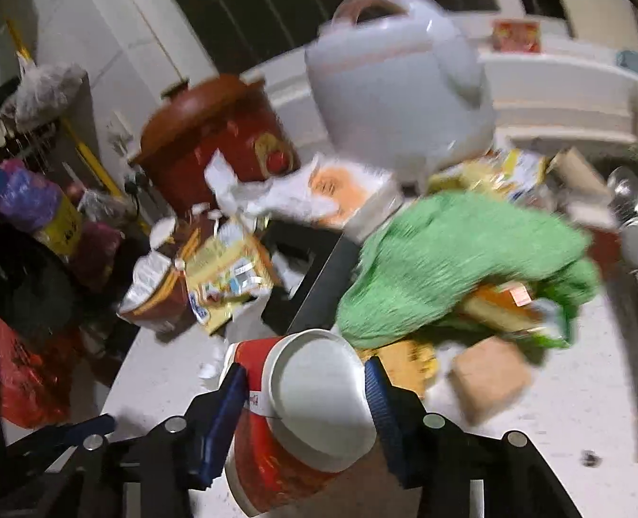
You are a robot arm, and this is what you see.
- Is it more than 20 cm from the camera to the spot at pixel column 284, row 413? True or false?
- false
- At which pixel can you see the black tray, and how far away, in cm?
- column 313, row 280, 22.3 cm
